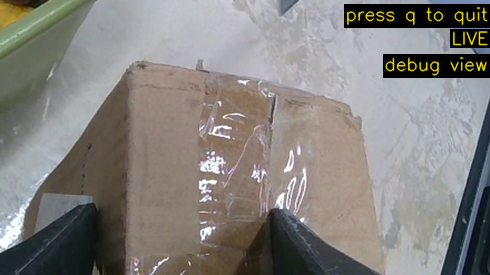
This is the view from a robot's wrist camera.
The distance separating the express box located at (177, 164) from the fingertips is 1.0 inches.
